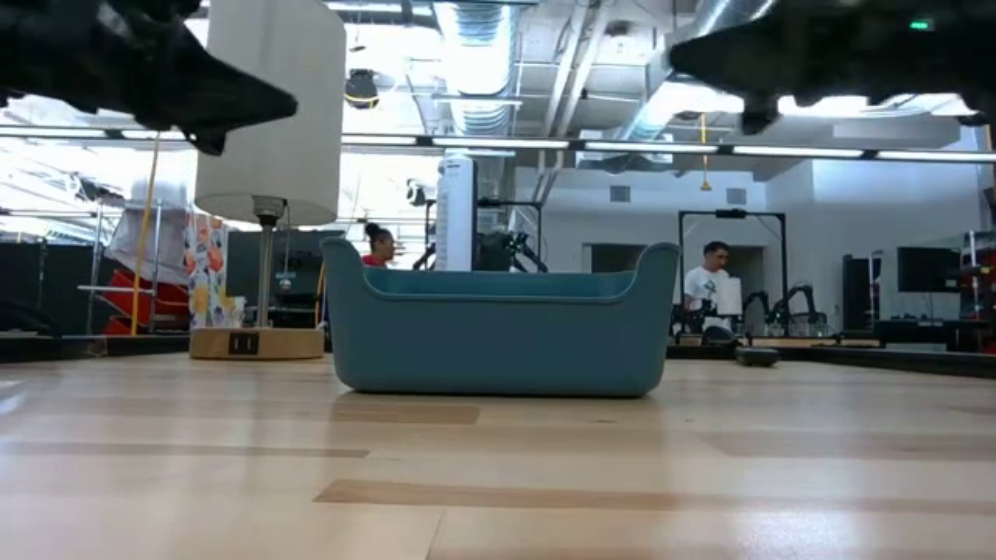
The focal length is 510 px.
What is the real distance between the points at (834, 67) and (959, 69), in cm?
8.0
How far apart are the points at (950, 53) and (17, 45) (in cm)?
56.3
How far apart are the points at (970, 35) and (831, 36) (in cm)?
7.8
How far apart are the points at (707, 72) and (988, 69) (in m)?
0.16
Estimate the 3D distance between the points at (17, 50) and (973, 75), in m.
0.58
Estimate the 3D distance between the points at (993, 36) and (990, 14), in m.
0.01
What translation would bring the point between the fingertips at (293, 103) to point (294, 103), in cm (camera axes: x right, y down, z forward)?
0.0, -0.1, 0.2
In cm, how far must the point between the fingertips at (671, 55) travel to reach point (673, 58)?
0.6
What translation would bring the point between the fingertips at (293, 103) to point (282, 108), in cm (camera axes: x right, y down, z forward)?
-0.4, 0.6, -0.8
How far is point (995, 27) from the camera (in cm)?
29.5
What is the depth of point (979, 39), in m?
0.30
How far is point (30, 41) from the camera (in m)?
0.31
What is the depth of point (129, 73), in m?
0.31
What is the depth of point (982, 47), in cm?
29.9
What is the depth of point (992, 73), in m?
0.31
